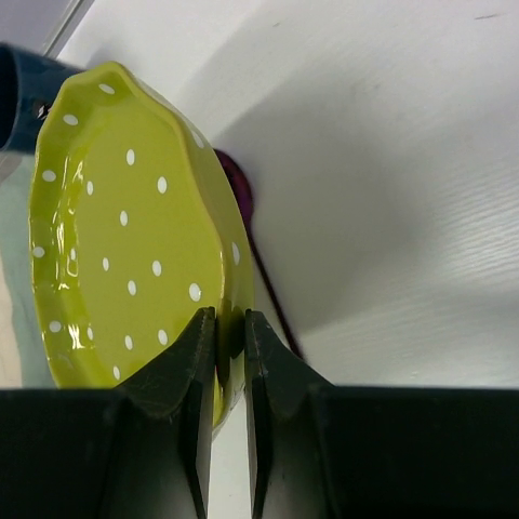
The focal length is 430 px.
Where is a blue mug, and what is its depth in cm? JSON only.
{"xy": [21, 80], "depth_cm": 32.5}
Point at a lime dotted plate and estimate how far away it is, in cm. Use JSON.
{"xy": [138, 242], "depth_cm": 20.4}
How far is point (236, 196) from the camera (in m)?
0.27
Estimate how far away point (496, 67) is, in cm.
18.9
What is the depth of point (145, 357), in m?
0.22
